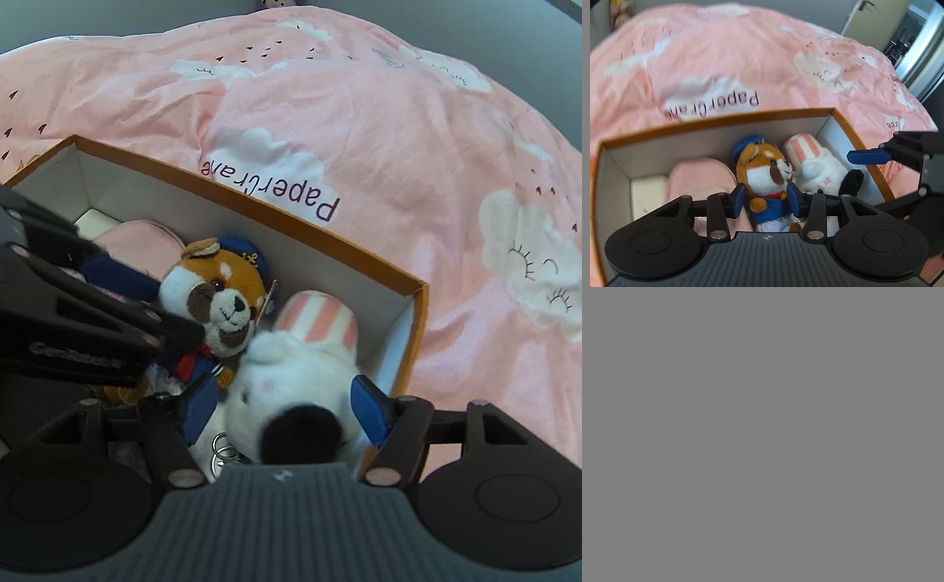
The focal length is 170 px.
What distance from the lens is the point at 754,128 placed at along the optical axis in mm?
183

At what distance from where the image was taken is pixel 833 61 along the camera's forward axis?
1.438 ft

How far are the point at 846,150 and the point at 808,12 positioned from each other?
179.0 centimetres

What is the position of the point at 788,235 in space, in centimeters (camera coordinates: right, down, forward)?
(0.8, 3.5, 6.1)

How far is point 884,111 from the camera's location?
16.35 inches

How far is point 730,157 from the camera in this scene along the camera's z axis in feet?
0.69

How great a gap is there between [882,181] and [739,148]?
0.18m

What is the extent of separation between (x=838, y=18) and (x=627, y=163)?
209.2cm

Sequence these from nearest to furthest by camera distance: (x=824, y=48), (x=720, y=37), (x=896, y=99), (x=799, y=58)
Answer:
(x=720, y=37) → (x=799, y=58) → (x=824, y=48) → (x=896, y=99)

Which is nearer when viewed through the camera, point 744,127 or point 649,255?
point 649,255

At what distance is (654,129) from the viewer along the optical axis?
12.6 cm

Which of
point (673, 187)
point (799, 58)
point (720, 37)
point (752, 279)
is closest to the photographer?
point (752, 279)

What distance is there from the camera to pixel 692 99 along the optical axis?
25.1 centimetres

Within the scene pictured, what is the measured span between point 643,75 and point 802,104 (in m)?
0.32

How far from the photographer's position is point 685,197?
0.308ft

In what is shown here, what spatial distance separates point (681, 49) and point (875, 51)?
3.737ft

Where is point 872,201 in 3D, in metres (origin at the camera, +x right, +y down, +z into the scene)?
(0.137, 0.069, 0.178)

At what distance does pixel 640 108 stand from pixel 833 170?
1.063 feet

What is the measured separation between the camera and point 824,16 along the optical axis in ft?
4.20

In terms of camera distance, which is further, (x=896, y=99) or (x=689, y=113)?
(x=896, y=99)

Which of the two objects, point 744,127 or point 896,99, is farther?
point 896,99

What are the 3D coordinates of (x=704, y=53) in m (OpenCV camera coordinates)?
(-0.119, -0.181, 0.257)

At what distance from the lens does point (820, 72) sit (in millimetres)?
413
